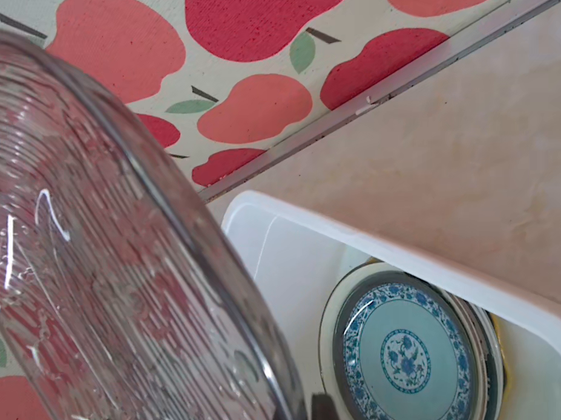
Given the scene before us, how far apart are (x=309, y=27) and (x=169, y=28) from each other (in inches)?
5.81

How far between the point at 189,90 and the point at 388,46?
9.91 inches

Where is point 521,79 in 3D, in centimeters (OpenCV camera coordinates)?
(23.6, -12.0, 38.3)

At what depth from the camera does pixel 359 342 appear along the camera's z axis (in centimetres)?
43.2

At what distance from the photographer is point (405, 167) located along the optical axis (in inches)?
18.42

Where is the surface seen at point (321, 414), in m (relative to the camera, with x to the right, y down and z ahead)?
(0.009, 0.040, 0.087)

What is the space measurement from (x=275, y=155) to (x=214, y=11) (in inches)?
10.52

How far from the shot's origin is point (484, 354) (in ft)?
1.10

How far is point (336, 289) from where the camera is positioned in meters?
0.43

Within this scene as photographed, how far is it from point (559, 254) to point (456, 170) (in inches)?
4.82

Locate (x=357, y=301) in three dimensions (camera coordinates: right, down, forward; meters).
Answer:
(0.082, 0.088, 0.426)

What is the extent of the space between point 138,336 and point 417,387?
31.9cm

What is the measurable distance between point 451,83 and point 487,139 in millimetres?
77

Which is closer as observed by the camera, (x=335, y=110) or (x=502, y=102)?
(x=502, y=102)

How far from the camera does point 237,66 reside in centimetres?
48.5

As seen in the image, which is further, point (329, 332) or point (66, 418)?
point (329, 332)

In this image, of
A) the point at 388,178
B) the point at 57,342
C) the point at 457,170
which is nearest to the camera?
the point at 57,342

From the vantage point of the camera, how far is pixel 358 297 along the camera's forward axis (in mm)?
424

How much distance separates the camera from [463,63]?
429mm

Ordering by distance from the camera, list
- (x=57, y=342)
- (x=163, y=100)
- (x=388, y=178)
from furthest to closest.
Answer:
(x=163, y=100)
(x=388, y=178)
(x=57, y=342)

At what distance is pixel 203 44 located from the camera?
44.5cm

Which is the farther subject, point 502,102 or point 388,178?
point 388,178

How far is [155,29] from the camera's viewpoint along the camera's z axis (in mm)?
420
